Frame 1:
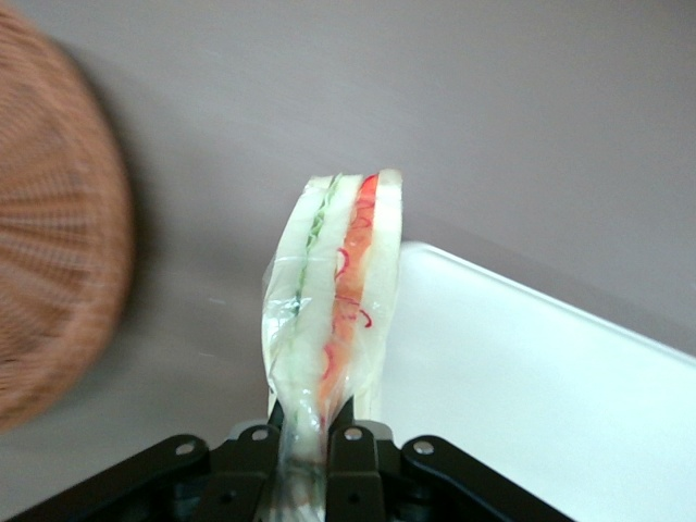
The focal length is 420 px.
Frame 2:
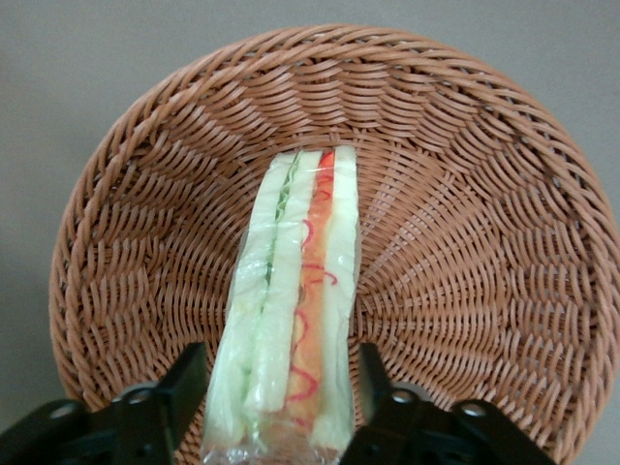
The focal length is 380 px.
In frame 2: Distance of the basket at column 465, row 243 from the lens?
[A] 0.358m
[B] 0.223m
[B] 0.223m
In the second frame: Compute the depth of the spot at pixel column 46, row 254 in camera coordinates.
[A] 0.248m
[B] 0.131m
[A] 0.248m
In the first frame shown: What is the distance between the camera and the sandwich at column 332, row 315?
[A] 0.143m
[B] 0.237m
[A] 0.143m
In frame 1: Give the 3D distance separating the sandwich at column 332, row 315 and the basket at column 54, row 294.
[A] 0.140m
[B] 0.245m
[B] 0.245m
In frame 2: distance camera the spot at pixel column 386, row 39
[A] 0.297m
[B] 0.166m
[B] 0.166m
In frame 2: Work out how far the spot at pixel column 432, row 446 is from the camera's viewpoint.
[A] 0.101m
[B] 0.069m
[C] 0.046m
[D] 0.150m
[A] 0.101m
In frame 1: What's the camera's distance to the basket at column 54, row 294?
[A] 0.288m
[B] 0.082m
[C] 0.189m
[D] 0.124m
[A] 0.288m
